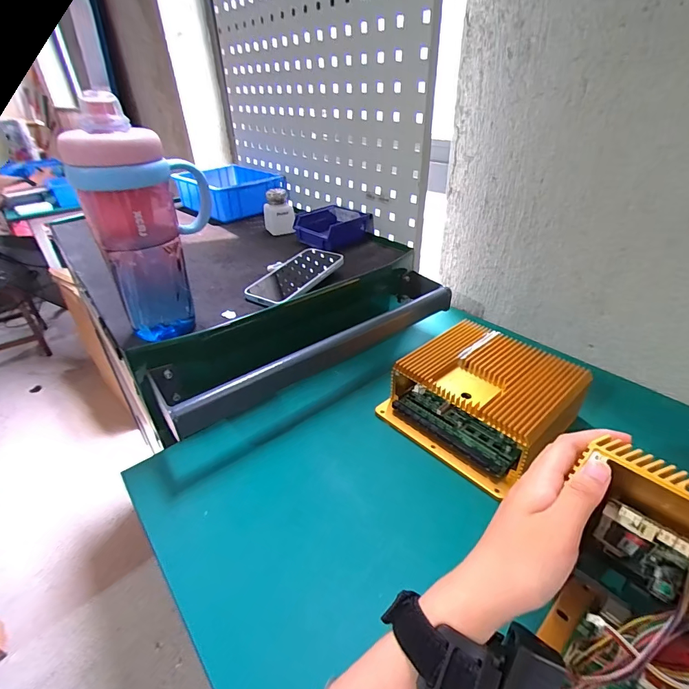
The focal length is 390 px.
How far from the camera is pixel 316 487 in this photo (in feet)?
1.47

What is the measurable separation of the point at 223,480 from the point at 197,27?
1355 millimetres

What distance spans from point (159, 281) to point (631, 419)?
0.59 metres

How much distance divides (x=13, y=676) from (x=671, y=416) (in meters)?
1.40

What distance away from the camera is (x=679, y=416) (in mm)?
498

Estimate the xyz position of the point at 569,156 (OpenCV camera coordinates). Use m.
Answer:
(0.292, -0.244, 0.508)

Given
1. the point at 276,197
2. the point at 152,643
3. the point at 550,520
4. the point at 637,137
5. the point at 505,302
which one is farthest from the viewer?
the point at 152,643

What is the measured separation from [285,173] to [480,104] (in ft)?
1.48

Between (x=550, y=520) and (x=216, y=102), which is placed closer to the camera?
(x=550, y=520)

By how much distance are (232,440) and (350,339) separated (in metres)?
0.20

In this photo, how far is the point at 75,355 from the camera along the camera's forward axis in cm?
194.9

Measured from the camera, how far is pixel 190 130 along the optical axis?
1298 millimetres

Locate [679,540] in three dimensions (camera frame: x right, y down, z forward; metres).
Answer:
(0.214, 0.125, 0.250)

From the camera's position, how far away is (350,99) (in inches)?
25.38

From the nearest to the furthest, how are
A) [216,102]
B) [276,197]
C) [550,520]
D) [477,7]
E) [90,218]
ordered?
[550,520] → [90,218] → [477,7] → [276,197] → [216,102]

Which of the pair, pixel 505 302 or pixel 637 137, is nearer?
pixel 637 137

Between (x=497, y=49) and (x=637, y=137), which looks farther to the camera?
(x=497, y=49)

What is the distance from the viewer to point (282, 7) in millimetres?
678

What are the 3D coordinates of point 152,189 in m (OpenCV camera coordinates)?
(-0.193, -0.156, 0.393)

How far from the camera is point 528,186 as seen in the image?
0.56 m

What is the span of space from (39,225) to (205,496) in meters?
1.39

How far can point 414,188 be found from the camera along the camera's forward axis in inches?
24.27

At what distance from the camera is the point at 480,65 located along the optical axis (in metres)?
0.54
